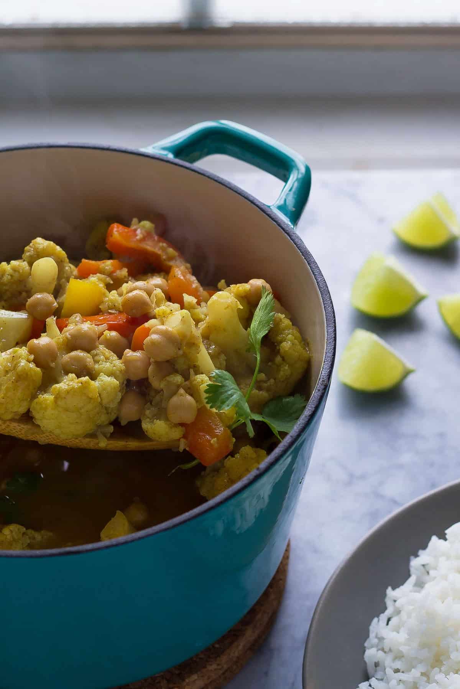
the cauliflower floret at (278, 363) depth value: 49.3 cm
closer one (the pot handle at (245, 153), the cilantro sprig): the cilantro sprig
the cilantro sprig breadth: 3.9 cm
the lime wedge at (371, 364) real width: 3.0 cm
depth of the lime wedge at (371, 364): 62.6 cm
